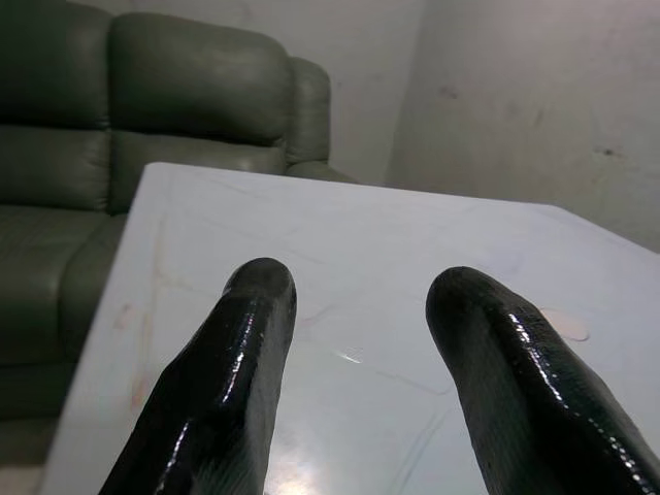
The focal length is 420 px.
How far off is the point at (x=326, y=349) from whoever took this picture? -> About 288 mm.
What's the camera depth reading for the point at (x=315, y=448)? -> About 213 mm.
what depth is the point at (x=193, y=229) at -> About 430 mm.
